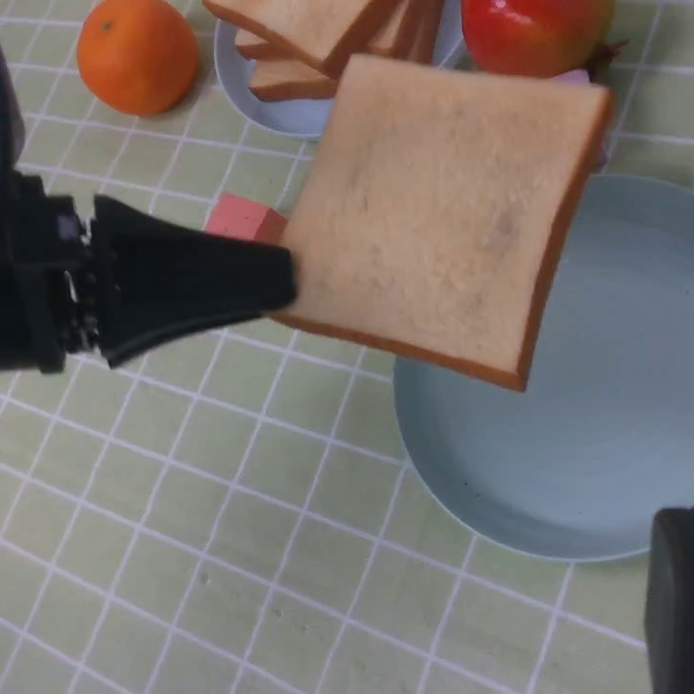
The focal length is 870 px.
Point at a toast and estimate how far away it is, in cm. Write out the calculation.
Position in the image: (438, 200)
Endpoints: (396, 352), (474, 73)
Apparent size = √((474 − 396)² + (352 − 73)²) = 290 px
True size ≈ 11.6 cm
Distance from the camera = focal length × true size ÷ apparent size = 870 × 11.6 ÷ 290 = 34.8 cm
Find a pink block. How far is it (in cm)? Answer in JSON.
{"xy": [245, 220], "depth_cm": 49.7}
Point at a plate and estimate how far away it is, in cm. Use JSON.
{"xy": [639, 427], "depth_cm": 40.0}
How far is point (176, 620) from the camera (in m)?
0.47
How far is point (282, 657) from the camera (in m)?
0.44
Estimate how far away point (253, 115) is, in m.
0.55
